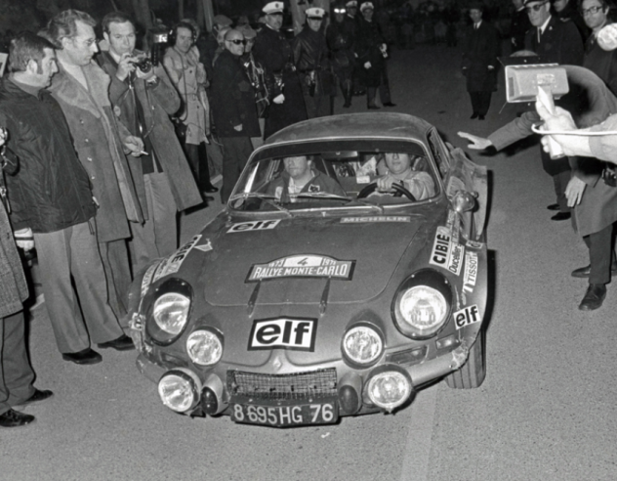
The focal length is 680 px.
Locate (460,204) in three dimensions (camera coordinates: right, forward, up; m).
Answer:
(1.03, 4.57, 0.24)

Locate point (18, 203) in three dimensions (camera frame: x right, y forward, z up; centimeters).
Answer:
(-194, 450, 24)

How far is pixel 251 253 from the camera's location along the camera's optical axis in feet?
14.3

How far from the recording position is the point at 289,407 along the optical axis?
3.42m

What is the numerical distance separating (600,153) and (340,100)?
1668 cm

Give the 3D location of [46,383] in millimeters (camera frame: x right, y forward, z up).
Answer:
(-1887, 4859, -1030)

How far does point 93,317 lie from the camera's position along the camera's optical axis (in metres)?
5.08

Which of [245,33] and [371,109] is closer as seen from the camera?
[245,33]

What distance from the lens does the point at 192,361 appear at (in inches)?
146

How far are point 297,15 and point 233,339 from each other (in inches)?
614

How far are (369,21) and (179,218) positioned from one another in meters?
8.40

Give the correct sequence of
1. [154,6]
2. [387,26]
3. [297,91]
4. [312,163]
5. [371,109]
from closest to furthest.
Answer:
[312,163] < [297,91] < [371,109] < [154,6] < [387,26]

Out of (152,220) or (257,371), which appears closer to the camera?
(257,371)

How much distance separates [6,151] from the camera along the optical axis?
13.9ft

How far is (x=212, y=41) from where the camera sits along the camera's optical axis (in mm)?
11039

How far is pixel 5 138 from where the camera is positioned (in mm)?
4051

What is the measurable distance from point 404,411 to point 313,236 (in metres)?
1.24

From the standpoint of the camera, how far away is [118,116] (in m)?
5.54

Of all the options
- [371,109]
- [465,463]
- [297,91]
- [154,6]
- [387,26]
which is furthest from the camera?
[387,26]

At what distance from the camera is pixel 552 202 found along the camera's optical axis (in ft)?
26.1

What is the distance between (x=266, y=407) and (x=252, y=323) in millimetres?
508

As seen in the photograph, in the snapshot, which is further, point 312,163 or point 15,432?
point 312,163

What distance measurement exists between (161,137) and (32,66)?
155 cm
